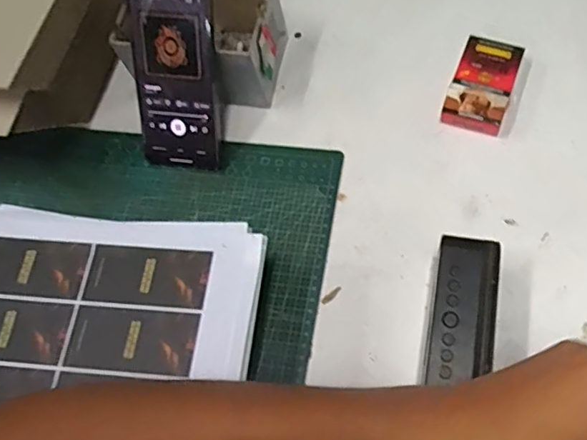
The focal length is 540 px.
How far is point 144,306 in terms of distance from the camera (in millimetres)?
424

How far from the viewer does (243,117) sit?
0.557 metres

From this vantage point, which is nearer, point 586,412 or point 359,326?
point 586,412

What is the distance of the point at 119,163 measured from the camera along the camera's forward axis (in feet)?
1.827

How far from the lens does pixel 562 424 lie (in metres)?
0.211

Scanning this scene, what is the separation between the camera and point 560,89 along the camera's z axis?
1.669 feet

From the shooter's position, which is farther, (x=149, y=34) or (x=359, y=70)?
(x=359, y=70)

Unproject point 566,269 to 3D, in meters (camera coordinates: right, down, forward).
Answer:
(0.233, 0.042, 0.434)

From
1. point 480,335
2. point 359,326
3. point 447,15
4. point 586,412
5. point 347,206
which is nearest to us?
point 586,412

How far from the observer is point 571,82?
0.510 meters

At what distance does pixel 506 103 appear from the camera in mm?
482

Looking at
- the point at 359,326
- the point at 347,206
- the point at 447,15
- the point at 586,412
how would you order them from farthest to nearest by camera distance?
1. the point at 447,15
2. the point at 347,206
3. the point at 359,326
4. the point at 586,412

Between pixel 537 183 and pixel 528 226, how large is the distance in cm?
4.6

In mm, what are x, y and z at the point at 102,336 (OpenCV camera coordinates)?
(-139, 87, 417)

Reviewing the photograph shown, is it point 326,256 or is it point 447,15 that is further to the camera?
point 447,15

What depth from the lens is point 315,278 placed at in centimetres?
47.3

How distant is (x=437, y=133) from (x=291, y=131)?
0.475ft

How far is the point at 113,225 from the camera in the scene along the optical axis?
1.532 ft

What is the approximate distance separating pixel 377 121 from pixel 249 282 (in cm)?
22.0

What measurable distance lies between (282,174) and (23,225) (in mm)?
225

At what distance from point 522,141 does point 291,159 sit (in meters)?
0.223

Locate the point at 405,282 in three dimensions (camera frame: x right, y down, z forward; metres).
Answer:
(0.097, 0.054, 0.451)

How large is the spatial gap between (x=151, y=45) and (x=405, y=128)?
24.4cm
